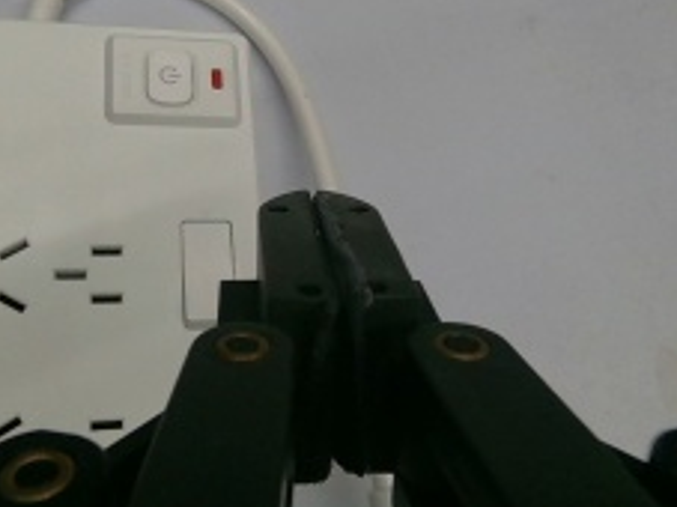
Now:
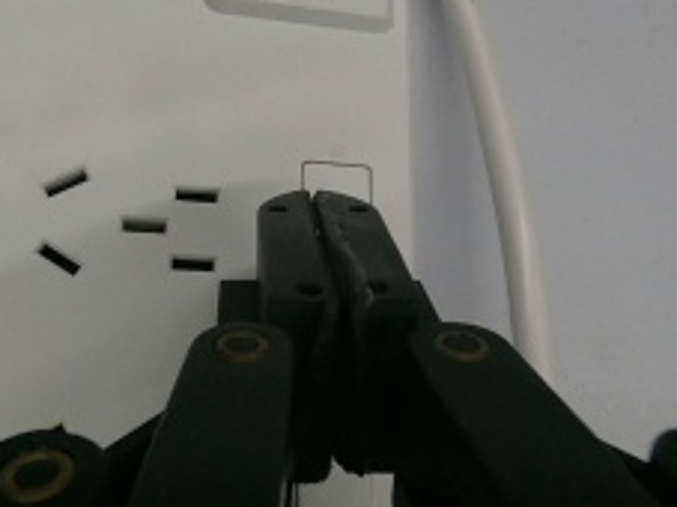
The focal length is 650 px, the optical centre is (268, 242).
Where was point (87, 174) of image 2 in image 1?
[28, 242]
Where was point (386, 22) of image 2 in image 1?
[236, 120]
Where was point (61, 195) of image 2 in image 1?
[10, 258]
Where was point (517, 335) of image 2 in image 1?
hidden
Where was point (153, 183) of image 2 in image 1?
[75, 245]
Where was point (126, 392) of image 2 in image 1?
[64, 391]
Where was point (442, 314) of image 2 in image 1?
hidden
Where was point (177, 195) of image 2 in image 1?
[93, 252]
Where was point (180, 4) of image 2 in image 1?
[88, 121]
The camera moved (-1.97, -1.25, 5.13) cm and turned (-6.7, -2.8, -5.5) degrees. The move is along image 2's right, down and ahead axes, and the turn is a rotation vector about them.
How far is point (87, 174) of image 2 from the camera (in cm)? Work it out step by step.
Same point in image 1: (28, 242)
Lens distortion: small
Without the rotation = (28, 242) rotated by (6.7, 2.8, 5.5) degrees = (66, 145)
Parallax in y = 145 - 174 = -29 px
Pixels from centre = 145 - 242 = -97 px
Depth = (focal length * move down - pixels from centre * move ahead) / parallax = (650 * (-1.25) - (-97) * 5.13) / (-29) = (-812.5 - (-497.61)) / (-29) = -314.89 / (-29) = 10.9 cm
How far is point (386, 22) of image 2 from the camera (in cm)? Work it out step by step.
Same point in image 1: (236, 120)
Lens distortion: small
Without the rotation = (236, 120) rotated by (6.7, 2.8, 5.5) degrees = (283, 38)
Parallax in x = 283 - 386 = -103 px
Pixels from centre = 283 - 268 = 15 px
Depth = (focal length * move right - pixels from centre * move ahead) / parallax = (650 * (-1.97) - 15 * 5.13) / (-103) = (-1280.5 - 76.95) / (-103) = -1357.45 / (-103) = 13.2 cm
